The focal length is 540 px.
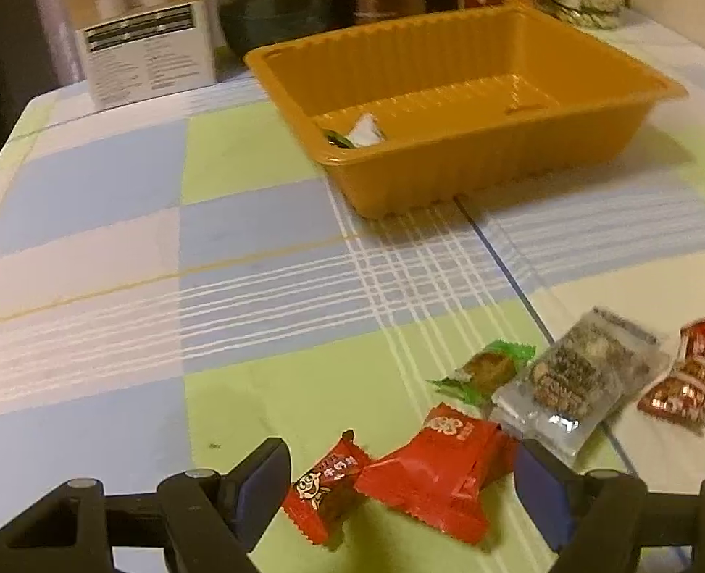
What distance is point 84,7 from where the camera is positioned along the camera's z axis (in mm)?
427

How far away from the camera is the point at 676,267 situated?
0.282 m

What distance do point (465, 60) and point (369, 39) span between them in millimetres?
95

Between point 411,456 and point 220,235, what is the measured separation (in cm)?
20.4

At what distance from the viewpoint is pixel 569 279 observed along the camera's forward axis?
0.285 meters

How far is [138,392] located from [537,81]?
42.3 cm

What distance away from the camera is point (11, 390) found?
0.835 ft

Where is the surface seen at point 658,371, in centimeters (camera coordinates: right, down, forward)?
(14.3, 3.9, 22.3)

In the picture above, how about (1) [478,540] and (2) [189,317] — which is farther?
(2) [189,317]

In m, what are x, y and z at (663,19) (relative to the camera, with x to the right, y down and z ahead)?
(0.445, -0.406, 0.632)

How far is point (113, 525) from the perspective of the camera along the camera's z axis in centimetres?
8.4

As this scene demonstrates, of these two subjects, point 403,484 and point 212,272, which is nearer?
point 403,484

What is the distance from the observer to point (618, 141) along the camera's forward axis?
0.351 metres

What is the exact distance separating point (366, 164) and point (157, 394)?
0.525 feet

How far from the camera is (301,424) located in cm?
23.3

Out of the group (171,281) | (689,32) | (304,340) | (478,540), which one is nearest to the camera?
(478,540)

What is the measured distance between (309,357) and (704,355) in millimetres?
191

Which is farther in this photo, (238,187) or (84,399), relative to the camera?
(238,187)

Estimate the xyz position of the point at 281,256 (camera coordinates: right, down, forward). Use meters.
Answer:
(-0.042, -0.018, 0.316)

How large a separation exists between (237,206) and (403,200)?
0.112 metres

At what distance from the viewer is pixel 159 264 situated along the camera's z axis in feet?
1.046

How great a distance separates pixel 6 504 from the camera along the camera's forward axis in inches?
8.06

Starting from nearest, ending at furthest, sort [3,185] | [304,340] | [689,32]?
1. [304,340]
2. [3,185]
3. [689,32]
